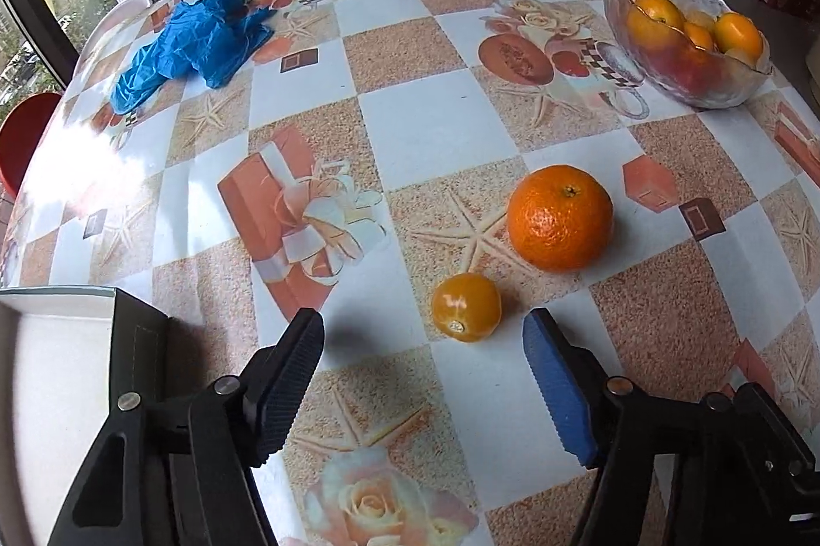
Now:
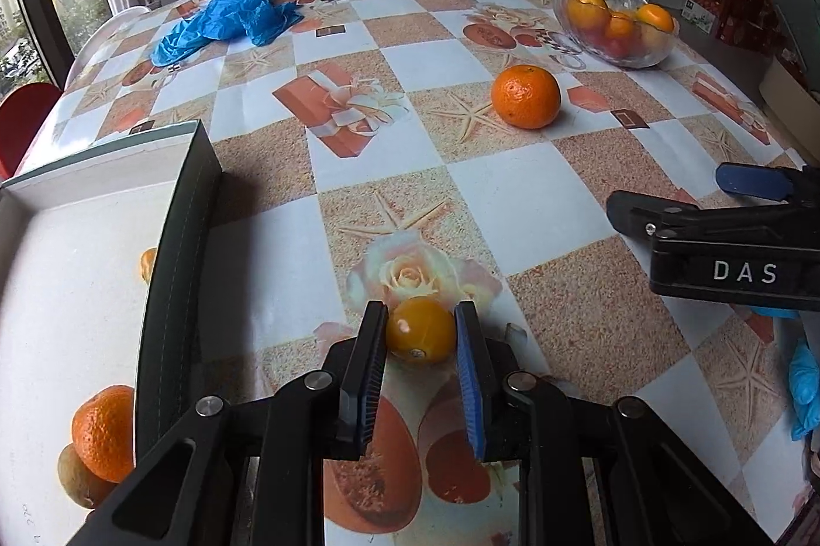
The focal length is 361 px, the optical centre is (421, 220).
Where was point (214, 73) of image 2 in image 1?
[165, 135]
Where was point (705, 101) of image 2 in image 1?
[788, 155]
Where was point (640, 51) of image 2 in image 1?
[722, 88]
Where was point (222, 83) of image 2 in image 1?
[170, 157]
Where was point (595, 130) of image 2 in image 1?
[654, 253]
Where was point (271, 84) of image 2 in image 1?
[218, 166]
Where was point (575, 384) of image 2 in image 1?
out of view
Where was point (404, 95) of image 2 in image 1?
[382, 197]
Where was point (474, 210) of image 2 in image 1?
[459, 423]
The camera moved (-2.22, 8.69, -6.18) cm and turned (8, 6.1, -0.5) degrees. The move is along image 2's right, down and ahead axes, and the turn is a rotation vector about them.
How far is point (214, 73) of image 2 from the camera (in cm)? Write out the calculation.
In image 1: (165, 135)
Lens distortion: too large to triangulate
Depth ≈ 23.9 cm
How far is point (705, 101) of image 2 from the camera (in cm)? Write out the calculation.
In image 1: (788, 155)
Lens distortion: too large to triangulate
Depth ≈ 23.7 cm
